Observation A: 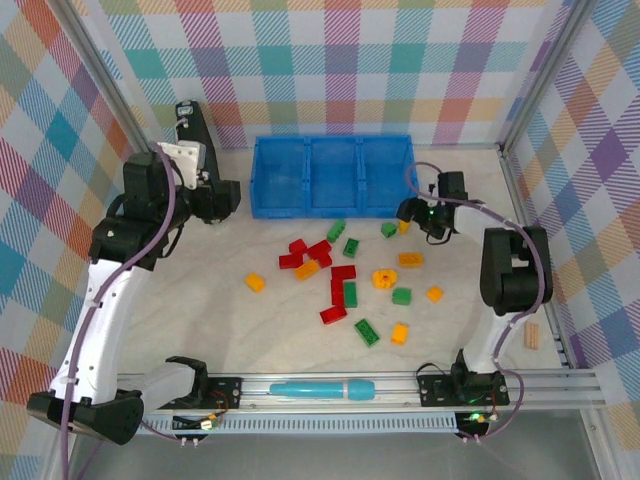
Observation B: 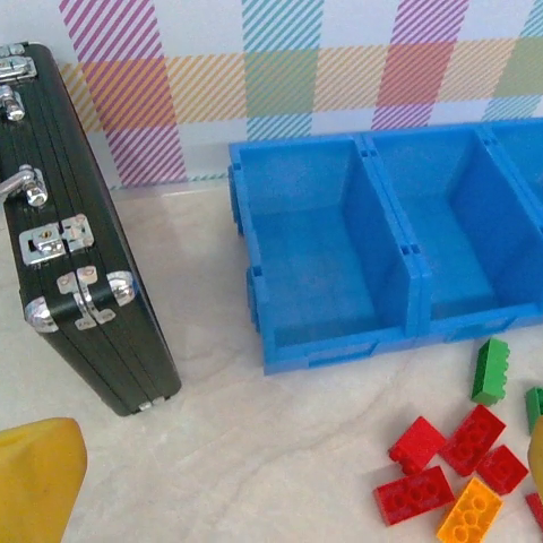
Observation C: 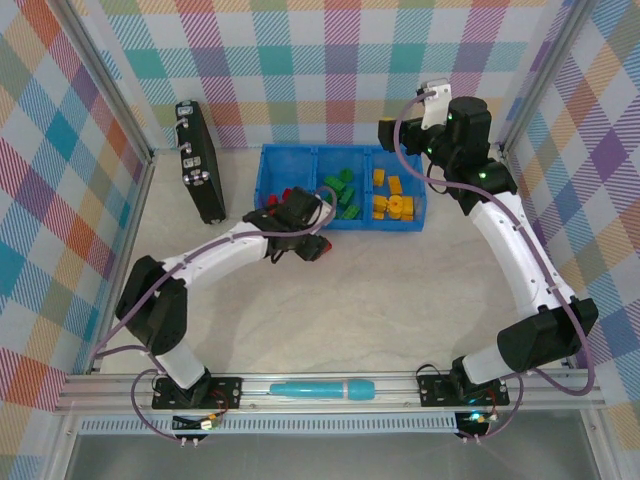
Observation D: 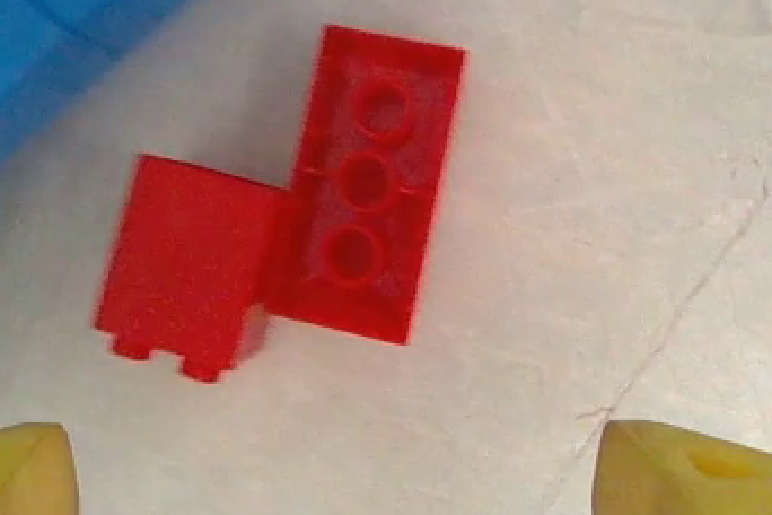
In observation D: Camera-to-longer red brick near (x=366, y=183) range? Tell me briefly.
7.4 inches from the camera.

